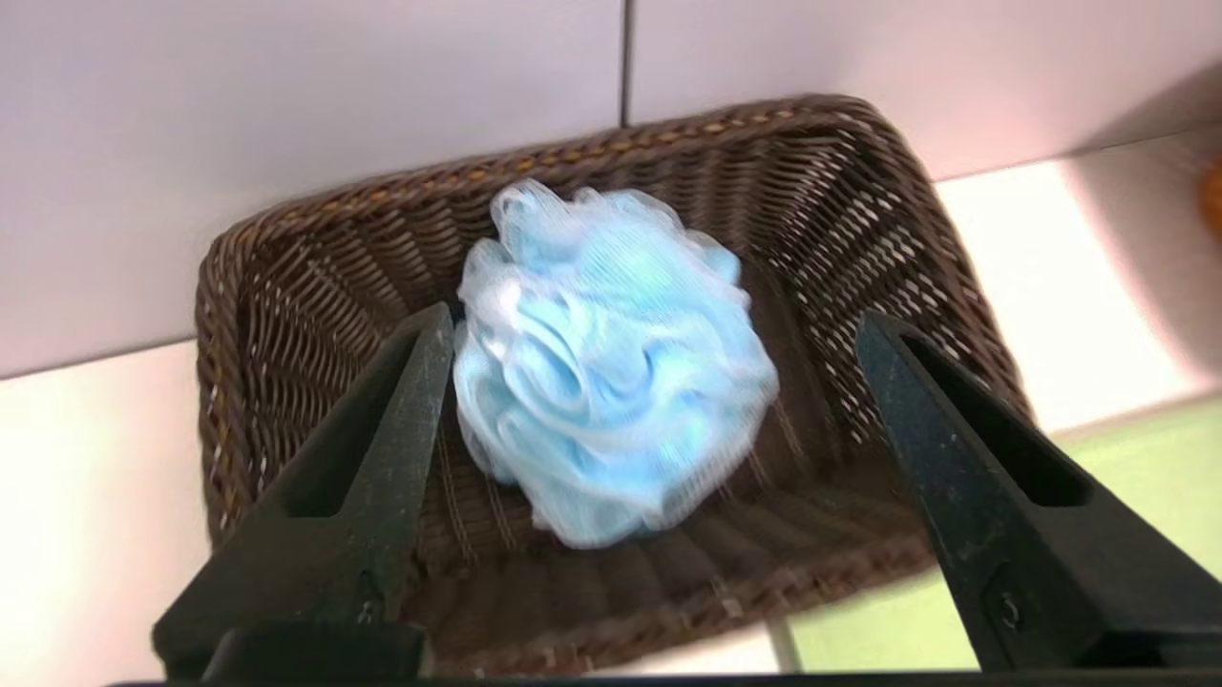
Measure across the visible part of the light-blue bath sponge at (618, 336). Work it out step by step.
Physical span ~ 14.2 cm
Opposite edges: (599, 547), (632, 190)
Span in the image = sqrt((632 - 599)**2 + (547 - 190)**2) = 359 px
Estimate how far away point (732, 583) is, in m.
0.216
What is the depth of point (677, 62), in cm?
23.4
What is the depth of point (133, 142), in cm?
20.9
